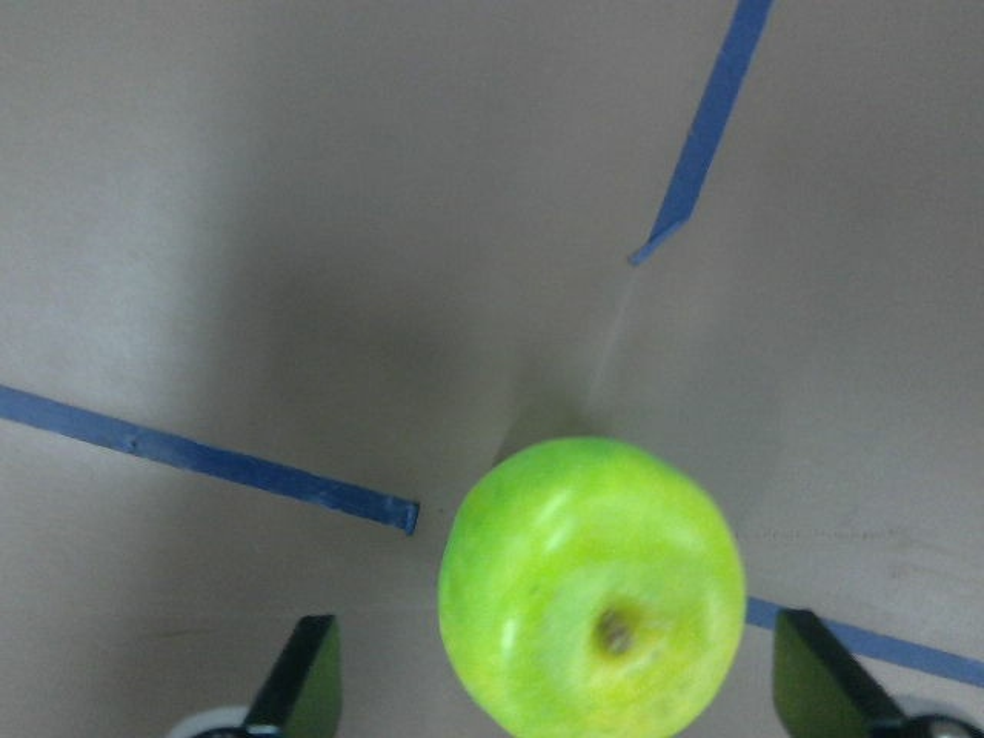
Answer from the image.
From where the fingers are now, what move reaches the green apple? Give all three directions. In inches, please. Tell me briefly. 0.4 in to the right, 0.2 in up and 0.6 in forward to reach the green apple.
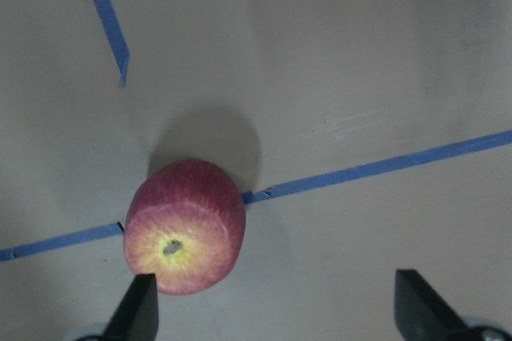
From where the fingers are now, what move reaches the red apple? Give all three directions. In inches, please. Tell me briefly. 1.7 in to the left, 0.4 in up and 2.2 in forward to reach the red apple.
